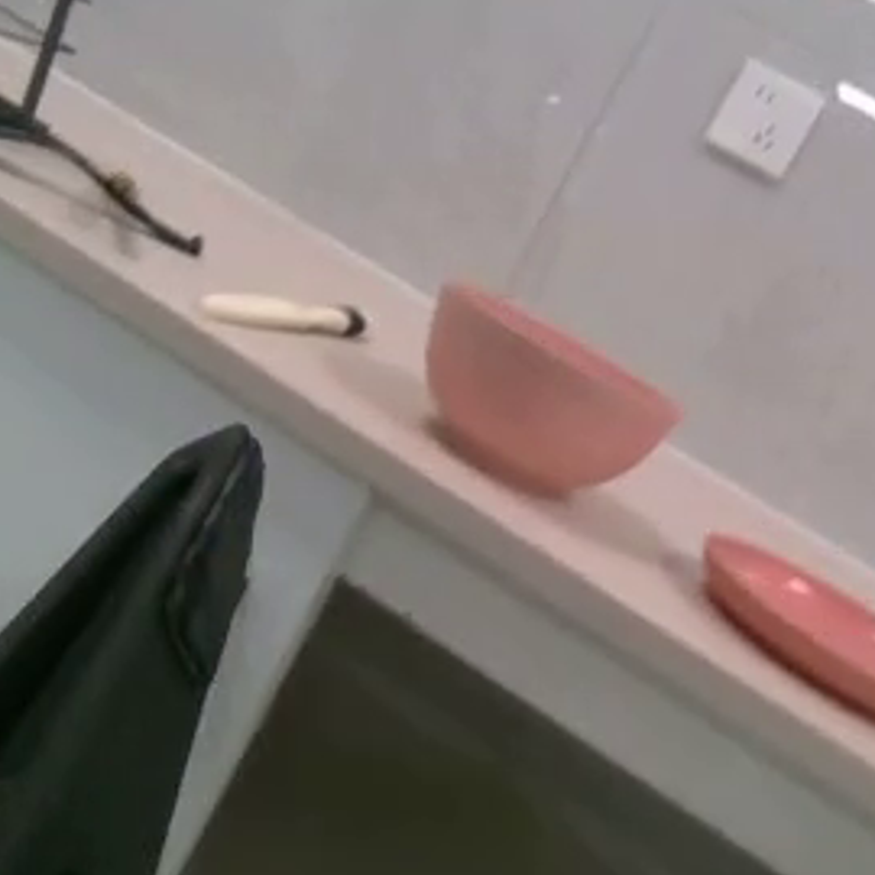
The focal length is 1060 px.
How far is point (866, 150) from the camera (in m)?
0.99
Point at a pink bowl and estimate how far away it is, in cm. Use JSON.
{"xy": [552, 416], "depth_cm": 50.1}
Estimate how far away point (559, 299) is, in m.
1.07
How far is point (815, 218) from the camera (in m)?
1.00
